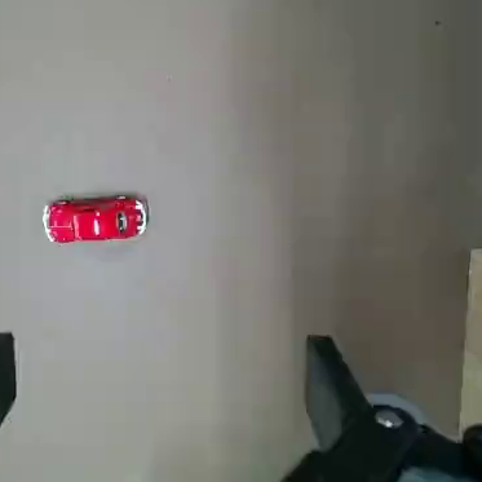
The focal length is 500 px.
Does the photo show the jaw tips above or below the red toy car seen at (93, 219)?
below

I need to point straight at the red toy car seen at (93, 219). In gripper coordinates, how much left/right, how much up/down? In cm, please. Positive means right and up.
-10.4, -4.1

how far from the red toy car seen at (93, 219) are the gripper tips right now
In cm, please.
40.9

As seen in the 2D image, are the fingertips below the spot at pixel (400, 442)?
no

